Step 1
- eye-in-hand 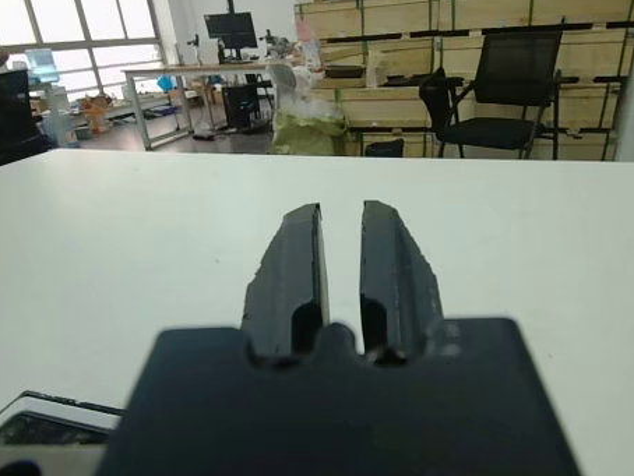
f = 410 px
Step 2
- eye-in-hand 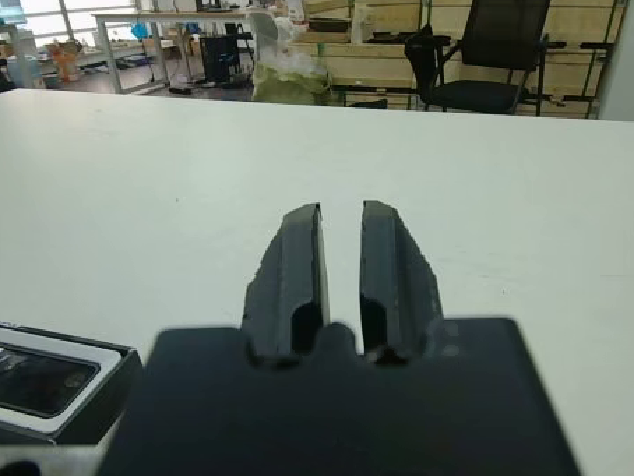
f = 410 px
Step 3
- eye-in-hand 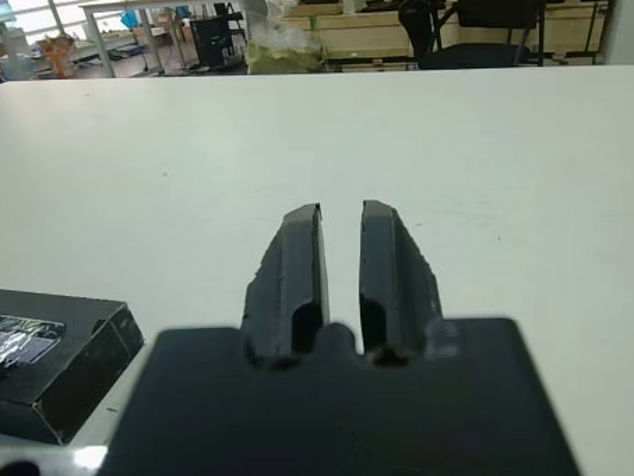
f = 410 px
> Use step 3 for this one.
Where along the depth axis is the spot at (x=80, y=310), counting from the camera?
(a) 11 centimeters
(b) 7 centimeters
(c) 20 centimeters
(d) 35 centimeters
c
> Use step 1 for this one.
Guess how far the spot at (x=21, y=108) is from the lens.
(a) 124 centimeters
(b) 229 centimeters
b
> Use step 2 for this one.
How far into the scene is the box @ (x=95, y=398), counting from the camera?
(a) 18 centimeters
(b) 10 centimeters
a
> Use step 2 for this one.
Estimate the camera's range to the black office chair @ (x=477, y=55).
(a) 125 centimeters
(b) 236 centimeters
b
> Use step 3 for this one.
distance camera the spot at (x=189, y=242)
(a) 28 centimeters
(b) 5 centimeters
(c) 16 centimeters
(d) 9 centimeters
a
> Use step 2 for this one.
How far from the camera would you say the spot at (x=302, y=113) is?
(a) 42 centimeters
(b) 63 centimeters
b
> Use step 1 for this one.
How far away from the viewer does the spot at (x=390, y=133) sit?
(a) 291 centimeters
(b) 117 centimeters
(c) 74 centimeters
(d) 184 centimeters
a
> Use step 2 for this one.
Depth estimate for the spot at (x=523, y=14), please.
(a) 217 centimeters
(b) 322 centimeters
a
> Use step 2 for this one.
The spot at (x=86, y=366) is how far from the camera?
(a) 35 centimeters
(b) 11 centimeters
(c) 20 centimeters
c
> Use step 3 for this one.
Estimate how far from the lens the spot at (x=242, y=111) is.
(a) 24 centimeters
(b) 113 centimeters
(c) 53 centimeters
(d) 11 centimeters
c
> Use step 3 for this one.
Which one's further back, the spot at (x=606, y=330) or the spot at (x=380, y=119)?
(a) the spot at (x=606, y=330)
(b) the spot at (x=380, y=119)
b
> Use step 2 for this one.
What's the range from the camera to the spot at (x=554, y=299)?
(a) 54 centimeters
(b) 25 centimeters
b
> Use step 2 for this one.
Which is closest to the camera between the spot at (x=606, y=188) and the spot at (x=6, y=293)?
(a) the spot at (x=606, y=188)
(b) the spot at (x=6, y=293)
b
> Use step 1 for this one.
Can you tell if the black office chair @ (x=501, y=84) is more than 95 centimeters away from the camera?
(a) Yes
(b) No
a
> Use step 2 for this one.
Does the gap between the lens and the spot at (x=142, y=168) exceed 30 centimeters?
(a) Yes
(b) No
a
